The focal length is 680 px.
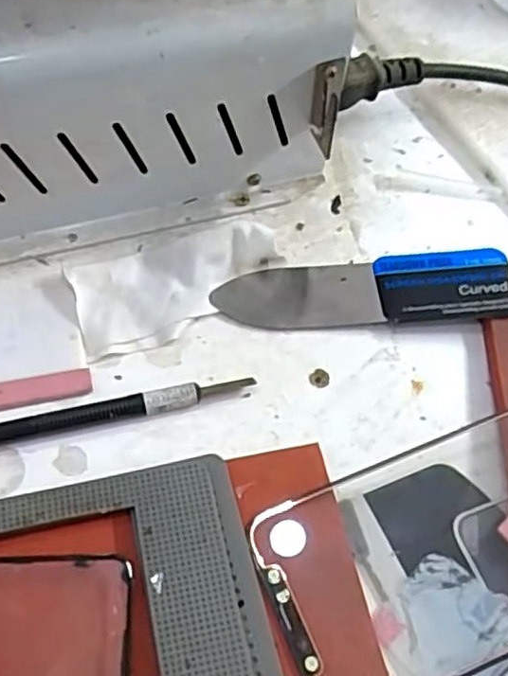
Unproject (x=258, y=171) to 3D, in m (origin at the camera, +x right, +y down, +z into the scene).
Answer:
(0.002, -0.071, 0.293)

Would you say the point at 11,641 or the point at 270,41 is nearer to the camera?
the point at 11,641

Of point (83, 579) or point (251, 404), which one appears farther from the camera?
point (251, 404)

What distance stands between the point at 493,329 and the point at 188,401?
12.2 cm

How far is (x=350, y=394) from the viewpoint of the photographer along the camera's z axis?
25.5 centimetres

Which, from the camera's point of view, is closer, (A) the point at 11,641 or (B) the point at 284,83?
(A) the point at 11,641

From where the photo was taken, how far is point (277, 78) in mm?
252

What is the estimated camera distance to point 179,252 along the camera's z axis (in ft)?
0.902

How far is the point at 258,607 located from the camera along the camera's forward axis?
0.672 ft

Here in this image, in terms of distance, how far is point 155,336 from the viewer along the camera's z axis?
0.851ft

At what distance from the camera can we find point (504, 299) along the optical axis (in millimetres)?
272

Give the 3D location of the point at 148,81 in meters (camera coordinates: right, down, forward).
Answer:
(-0.037, -0.090, 0.239)

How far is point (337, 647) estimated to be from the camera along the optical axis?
20.2 cm

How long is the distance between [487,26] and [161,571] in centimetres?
32.6

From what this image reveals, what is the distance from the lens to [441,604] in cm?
21.0

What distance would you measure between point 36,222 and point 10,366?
0.064 metres

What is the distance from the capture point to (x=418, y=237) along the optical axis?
301 mm

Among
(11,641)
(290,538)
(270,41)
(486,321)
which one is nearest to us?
(11,641)

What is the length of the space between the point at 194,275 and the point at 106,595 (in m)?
0.127

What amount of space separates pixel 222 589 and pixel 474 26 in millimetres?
317

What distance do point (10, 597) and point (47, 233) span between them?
0.480ft

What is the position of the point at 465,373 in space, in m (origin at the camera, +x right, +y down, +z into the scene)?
(0.081, 0.014, 0.263)

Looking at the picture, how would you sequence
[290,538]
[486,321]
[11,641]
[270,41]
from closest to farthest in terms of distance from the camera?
1. [11,641]
2. [290,538]
3. [270,41]
4. [486,321]
